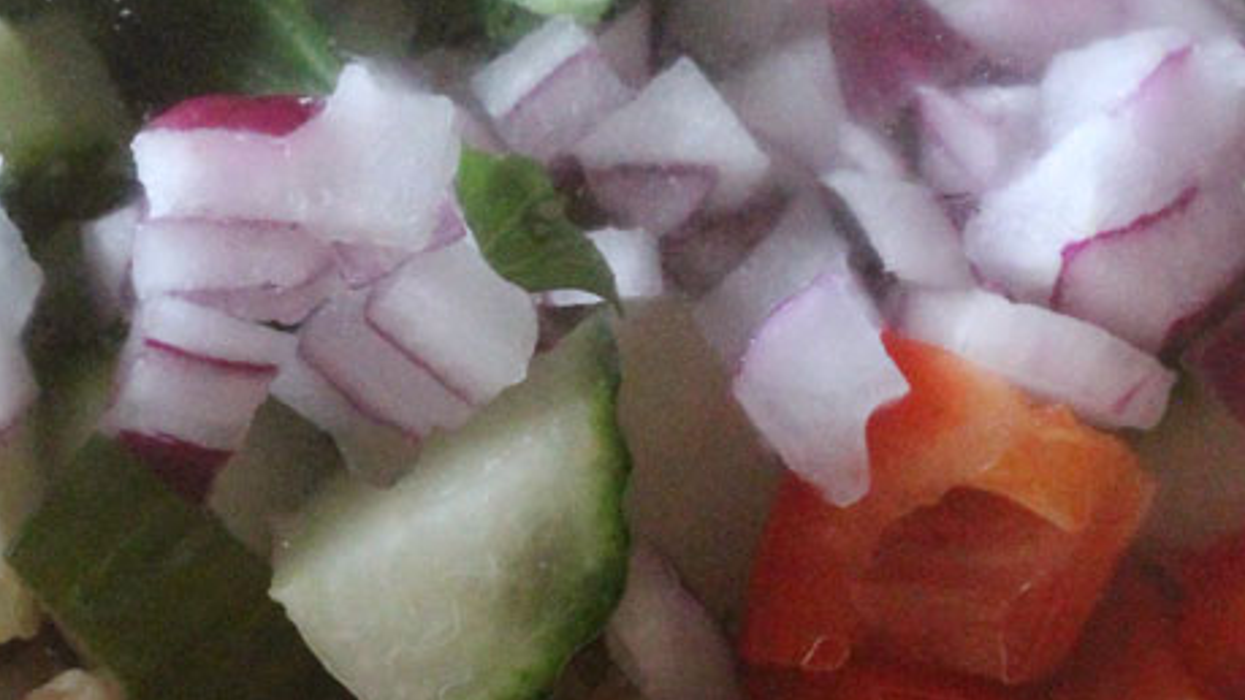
- Calculate the distance from the diced red bell pepper near column 947, row 535 to the diced cucumber near column 473, row 560.
1: 0.025m
2: 0.197m
3: 0.099m
4: 0.050m
- 1
- To pick up the diced red bell pepper near column 947, row 535, how wide is it across?
1: 0.018m
2: 0.034m
- 1
- In this picture, how far from the camera is the diced cucumber near column 473, row 560?
1: 1.224m
2: 0.292m
3: 0.598m
4: 2.507m
- 2
